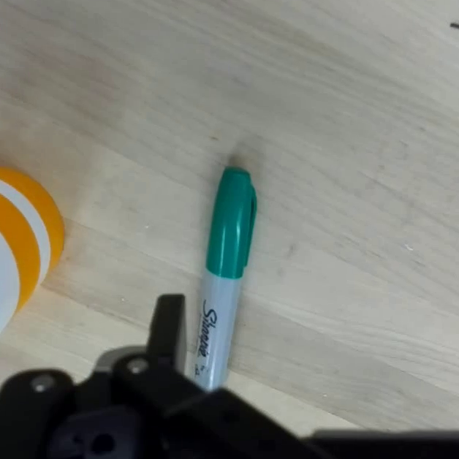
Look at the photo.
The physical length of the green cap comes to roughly 5 cm.
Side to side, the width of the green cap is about 2 cm.
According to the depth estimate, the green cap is 25 cm from the camera.
